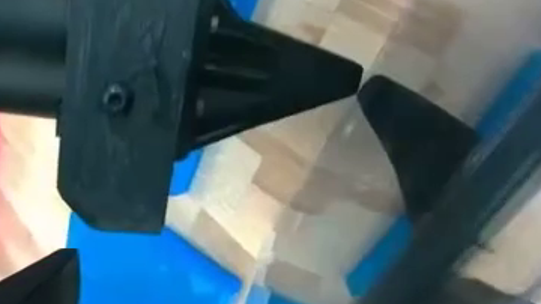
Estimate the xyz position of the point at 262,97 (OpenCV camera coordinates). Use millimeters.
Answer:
(-3, -18, 168)

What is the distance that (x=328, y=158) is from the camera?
207mm

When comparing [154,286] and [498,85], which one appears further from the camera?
[154,286]

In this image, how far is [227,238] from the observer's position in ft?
0.790

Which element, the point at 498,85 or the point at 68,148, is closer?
the point at 68,148

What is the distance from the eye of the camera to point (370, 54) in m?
0.195

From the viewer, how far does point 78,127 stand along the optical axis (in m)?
0.080

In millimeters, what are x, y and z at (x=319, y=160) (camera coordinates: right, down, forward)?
(19, 4, 210)

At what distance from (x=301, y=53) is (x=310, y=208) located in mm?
72

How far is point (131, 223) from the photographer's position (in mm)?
88

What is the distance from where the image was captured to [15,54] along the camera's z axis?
12.6 cm

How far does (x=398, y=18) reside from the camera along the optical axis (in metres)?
0.188

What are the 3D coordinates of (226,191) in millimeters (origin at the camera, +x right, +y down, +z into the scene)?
(-22, 20, 240)

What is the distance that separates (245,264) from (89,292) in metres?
0.132

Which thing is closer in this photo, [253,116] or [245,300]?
[253,116]

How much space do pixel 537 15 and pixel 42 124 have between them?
0.992ft

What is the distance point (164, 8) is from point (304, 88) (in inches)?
3.95

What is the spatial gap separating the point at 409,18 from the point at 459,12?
0.053 feet

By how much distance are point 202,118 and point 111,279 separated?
0.574 feet

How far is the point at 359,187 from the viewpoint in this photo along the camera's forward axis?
19.9cm

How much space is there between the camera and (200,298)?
9.63 inches

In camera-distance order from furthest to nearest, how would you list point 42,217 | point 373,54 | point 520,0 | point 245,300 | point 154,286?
point 42,217 → point 154,286 → point 245,300 → point 373,54 → point 520,0

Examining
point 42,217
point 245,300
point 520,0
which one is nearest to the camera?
point 520,0
